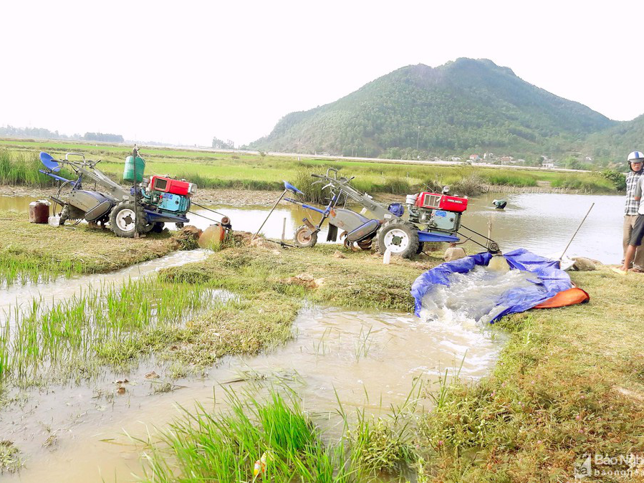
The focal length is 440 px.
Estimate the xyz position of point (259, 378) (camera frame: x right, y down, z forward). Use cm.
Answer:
(-55, 121, 392)

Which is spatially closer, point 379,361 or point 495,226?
point 379,361

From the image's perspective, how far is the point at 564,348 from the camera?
418 centimetres

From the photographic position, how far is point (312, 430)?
2.97 m

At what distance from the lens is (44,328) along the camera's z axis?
14.2ft

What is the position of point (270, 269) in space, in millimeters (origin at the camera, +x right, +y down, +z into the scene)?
(-875, 480, 7529)

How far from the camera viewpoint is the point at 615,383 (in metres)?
3.36

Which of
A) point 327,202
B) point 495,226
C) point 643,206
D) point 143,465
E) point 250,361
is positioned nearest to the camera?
point 143,465

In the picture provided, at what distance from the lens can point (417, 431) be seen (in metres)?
3.12

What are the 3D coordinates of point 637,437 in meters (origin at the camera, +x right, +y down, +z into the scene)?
(1.83, 1.13, 2.59)

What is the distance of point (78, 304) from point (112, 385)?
187cm

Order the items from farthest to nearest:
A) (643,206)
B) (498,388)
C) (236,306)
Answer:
1. (643,206)
2. (236,306)
3. (498,388)

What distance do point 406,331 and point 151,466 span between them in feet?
10.8

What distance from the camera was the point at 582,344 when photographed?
4249 mm

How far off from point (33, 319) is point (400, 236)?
651 centimetres

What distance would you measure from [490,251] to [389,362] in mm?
5279

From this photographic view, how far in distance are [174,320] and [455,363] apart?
3171 mm

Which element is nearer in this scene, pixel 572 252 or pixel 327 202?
pixel 572 252

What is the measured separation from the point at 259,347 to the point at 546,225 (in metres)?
15.0

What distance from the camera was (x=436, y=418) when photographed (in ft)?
10.3

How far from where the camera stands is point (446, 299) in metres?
6.02

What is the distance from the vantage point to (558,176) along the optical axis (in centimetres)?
4275

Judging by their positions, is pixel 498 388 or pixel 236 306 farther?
pixel 236 306
